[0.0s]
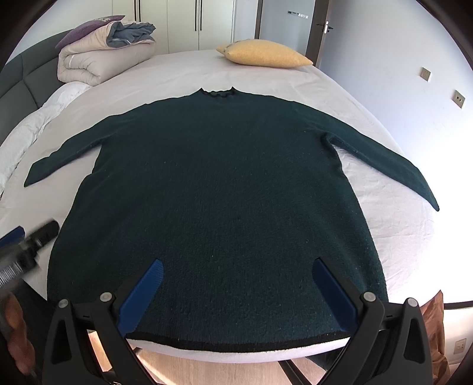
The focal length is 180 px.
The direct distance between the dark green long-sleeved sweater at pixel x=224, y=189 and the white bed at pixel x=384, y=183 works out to 11.0 in.
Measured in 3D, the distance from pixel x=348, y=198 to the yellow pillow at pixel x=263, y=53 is 30.6 in.
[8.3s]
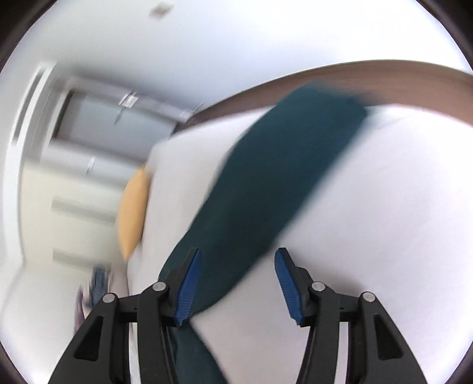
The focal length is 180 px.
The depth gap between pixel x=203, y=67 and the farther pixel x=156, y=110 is 31.0 in.
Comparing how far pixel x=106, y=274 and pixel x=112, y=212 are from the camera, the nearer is pixel x=106, y=274.
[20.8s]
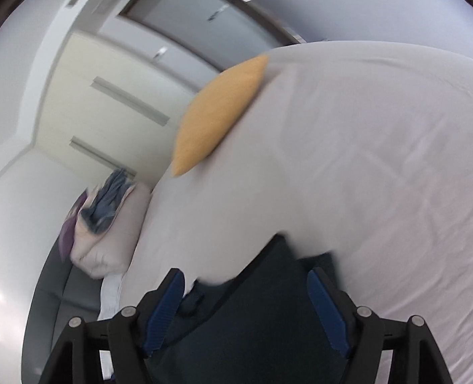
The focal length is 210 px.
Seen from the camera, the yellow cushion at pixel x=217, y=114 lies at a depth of 21.3 in.
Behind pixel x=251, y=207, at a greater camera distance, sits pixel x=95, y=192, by 31.5 in.
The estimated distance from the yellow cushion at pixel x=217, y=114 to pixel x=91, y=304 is 60.4 in.
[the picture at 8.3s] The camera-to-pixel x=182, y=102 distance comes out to 72.3 in.
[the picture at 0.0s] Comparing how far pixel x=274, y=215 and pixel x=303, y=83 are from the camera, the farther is pixel x=303, y=83.
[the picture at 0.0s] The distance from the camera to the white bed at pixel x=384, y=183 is 9.5 in.
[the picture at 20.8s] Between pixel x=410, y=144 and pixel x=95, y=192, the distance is 57.7 in.
